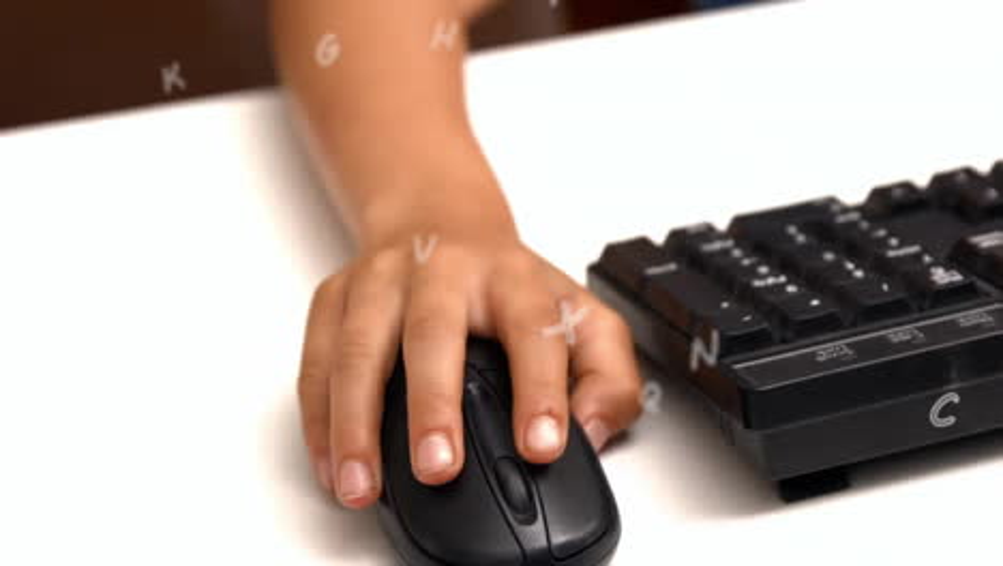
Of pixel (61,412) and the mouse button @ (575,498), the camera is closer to the mouse button @ (575,498).
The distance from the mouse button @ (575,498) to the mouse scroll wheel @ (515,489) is 1.5 cm.
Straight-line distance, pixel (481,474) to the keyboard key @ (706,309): 8.4 cm.
